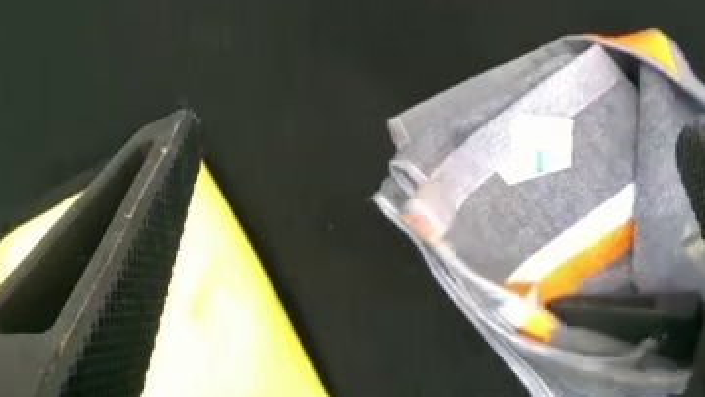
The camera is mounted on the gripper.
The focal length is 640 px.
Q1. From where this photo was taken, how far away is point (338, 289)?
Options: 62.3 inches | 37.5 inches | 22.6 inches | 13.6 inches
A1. 13.6 inches

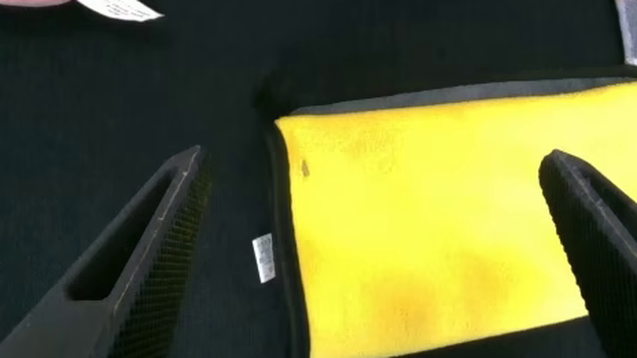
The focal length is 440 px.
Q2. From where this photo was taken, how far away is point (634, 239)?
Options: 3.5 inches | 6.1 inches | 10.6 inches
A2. 3.5 inches

